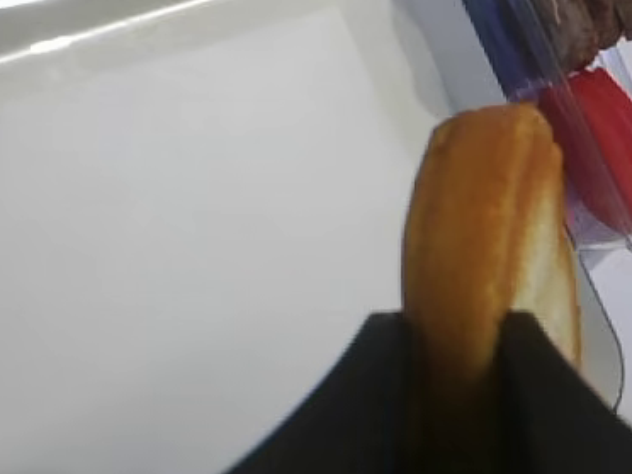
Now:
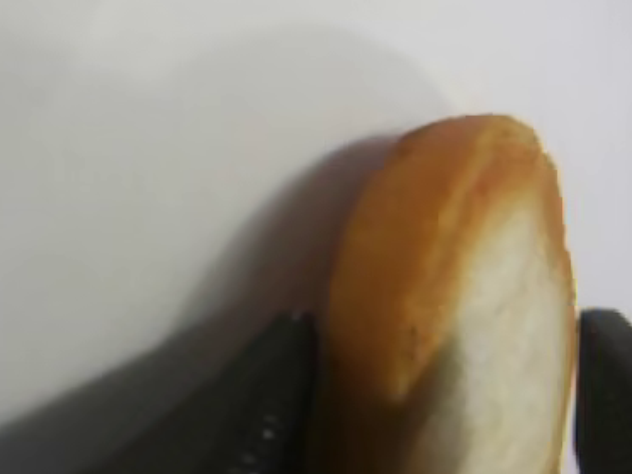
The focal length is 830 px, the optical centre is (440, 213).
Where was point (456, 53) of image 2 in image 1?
[193, 191]
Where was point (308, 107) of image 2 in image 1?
[76, 232]
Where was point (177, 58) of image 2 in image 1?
out of view
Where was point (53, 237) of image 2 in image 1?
out of view
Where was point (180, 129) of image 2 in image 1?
out of view
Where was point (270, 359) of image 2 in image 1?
on the gripper
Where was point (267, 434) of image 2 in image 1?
on the gripper
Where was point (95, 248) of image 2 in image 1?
out of view
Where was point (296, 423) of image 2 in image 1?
on the gripper
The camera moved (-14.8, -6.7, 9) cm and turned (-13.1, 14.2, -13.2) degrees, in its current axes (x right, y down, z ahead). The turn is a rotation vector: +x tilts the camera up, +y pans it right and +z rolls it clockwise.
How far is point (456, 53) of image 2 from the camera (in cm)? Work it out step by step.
Match in image 1: (193, 191)
Lens distortion: small
Without the rotation = (193, 191) rotated by (13.1, -14.2, 13.2) degrees = (-32, -110)
Shift in x = -32 - 456 = -488 px
Pixels from centre = -32 - 440 = -472 px
Depth = (focal length × move right - pixels from centre × move ahead) / shift = (830 × (-14.8) - (-472) × 9) / (-488) = (-12284 - (-4248)) / (-488) = -8036 / (-488) = 16.5 cm
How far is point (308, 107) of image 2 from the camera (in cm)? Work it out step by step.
Match in image 1: (76, 232)
Lens distortion: small
Without the rotation = (76, 232) rotated by (13.1, -14.2, 13.2) degrees = (-194, -101)
Shift in x = -194 - 308 = -502 px
Pixels from centre = -194 - 440 = -634 px
Depth = (focal length × move right - pixels from centre × move ahead) / shift = (830 × (-14.8) - (-634) × 9) / (-502) = (-12284 - (-5706)) / (-502) = -6578 / (-502) = 13.1 cm
